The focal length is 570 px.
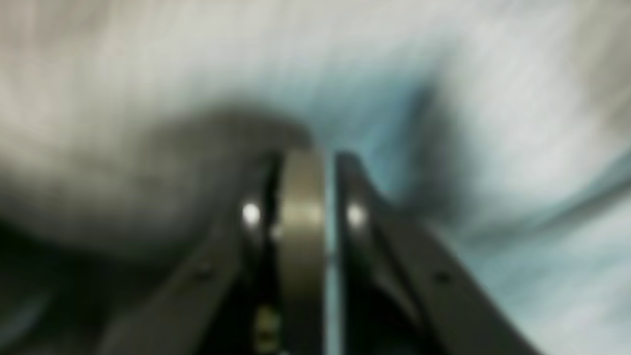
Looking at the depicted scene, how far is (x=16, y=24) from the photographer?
0.141m

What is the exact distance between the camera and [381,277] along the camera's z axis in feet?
0.280

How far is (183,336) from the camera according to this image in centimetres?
7.0

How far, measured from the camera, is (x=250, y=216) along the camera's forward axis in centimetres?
9.2

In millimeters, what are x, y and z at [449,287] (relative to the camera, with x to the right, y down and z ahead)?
(19, 16, 79)

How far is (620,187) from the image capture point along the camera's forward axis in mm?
163

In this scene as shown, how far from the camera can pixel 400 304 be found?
0.080 meters

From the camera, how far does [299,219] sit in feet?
0.308

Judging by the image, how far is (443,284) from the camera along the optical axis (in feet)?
0.260

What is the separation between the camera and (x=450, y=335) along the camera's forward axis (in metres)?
0.068
